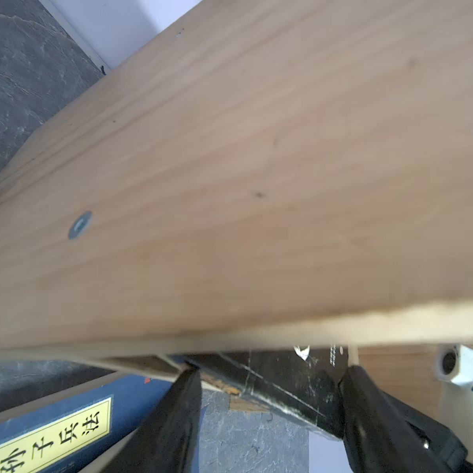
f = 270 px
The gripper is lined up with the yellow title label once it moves 0.175 m left and 0.147 m down.
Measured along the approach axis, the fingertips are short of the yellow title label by 0.058 m.
